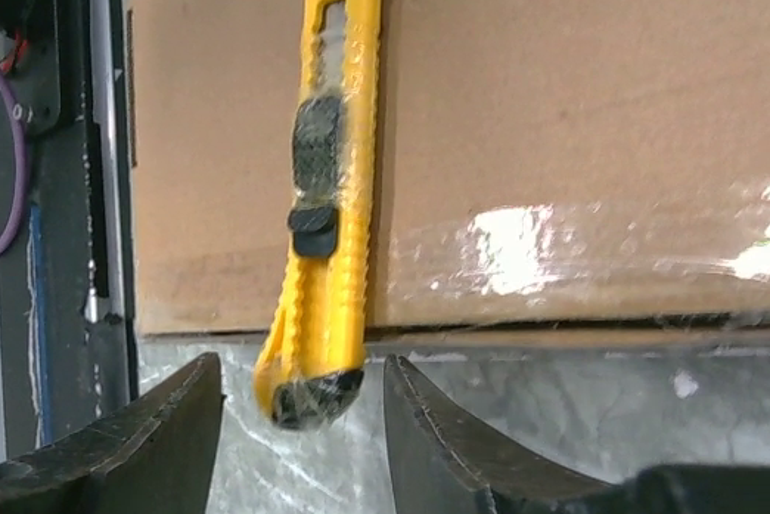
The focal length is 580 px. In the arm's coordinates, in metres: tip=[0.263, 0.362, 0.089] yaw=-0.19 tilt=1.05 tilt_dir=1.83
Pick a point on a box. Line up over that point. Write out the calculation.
Box: at (580, 115)
Going straight down, the gripper lands at: (299, 368)
Gap right in the image ≈ 0.066 m
Gap up in the image ≈ 0.054 m
Image right, in the arm's axes = (cos(yaw), sin(yaw)) = (cos(-0.19), sin(-0.19)) = (0.982, -0.189)
Image up, in the arm's axes = (-sin(yaw), cos(yaw)) = (0.189, 0.982)
Move = gap right * image right + gap up * image up = 0.066 * (0.982, -0.189) + 0.054 * (0.189, 0.982) = (0.075, 0.041) m
Target = tip + move = (0.263, 0.362) + (0.075, 0.041) = (0.338, 0.403) m
Length of the move = sqrt(0.075^2 + 0.041^2) = 0.085 m
Already lined up (within 0.02 m)? 0.085 >= 0.02, so no
